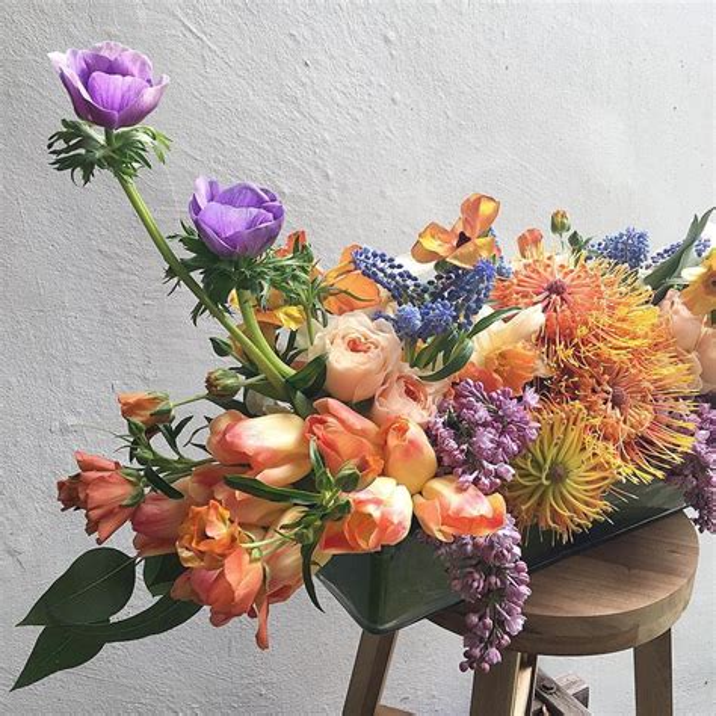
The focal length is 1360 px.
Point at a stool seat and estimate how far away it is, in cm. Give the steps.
Location: (606, 594)
Edges: (458, 633), (697, 555)
Span in pixels = √((697 - 458)² + (633 - 555)²) = 251 px
Actual span ≈ 21.3 cm
Distance from the camera = focal length · actual span / span in pixels = 1360 · 21.3 / 251 = 115.4 cm
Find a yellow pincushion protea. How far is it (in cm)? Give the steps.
Location: (564, 473)
Edges: (550, 529), (580, 404)
Span in pixels = √((580 - 550)² + (529 - 404)²) = 129 px
Actual span ≈ 9.7 cm
Distance from the camera = focal length · actual span / span in pixels = 1360 · 9.7 / 129 = 102.3 cm
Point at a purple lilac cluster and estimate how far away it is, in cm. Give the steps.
Location: (488, 591)
Edges: (485, 537), (490, 668)
Span in pixels = √((490 - 485)² + (668 - 537)²) = 131 px
Actual span ≈ 9.3 cm
Distance from the camera = focal length · actual span / span in pixels = 1360 · 9.3 / 131 = 96.5 cm
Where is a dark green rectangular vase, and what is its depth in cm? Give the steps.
Location: (425, 579)
Edges: (340, 600), (682, 503)
Span in pixels = √((682 - 340)² + (600 - 503)²) = 355 px
Actual span ≈ 27.5 cm
Distance from the camera = focal length · actual span / span in pixels = 1360 · 27.5 / 355 = 105.4 cm
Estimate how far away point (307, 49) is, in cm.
144.6
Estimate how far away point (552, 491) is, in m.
1.023
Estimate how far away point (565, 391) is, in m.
1.041
